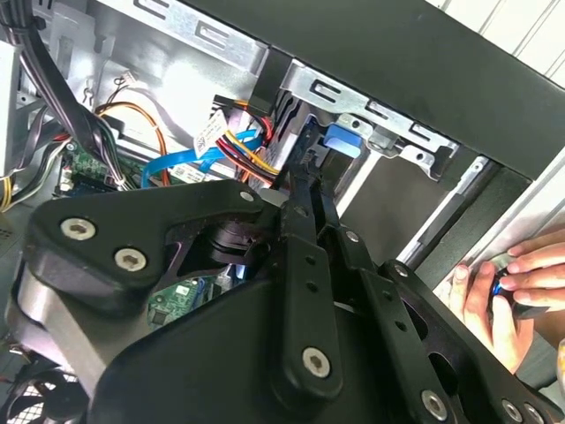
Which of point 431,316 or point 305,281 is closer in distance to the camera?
point 305,281

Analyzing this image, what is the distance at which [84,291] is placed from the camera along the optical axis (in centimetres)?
6.5

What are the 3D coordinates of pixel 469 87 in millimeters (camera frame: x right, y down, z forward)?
(73, -48, 135)

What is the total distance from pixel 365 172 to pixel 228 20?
0.091 metres

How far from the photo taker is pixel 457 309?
41.0cm

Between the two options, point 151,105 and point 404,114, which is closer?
point 404,114

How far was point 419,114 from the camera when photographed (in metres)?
0.139

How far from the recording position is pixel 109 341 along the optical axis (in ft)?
0.209

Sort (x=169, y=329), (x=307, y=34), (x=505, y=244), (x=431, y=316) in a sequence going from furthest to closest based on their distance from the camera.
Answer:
(x=505, y=244), (x=307, y=34), (x=431, y=316), (x=169, y=329)

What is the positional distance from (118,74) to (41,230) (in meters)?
0.263

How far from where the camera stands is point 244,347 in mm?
68

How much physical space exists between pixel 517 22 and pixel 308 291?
32.0 cm

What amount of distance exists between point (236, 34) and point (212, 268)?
0.083 meters

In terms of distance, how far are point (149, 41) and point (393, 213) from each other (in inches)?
8.99

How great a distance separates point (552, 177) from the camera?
35.5 cm

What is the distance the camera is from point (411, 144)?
0.161 metres

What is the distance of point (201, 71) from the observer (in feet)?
0.947

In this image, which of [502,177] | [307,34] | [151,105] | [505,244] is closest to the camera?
[307,34]

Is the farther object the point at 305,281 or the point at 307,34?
the point at 307,34

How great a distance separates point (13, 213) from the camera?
32.3 centimetres

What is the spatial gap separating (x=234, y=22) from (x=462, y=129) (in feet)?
0.324

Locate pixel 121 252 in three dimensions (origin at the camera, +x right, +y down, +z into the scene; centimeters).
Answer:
(-3.2, 0.8, 7.0)

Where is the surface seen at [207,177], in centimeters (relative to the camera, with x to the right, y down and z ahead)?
(-6.4, -2.9, 30.3)
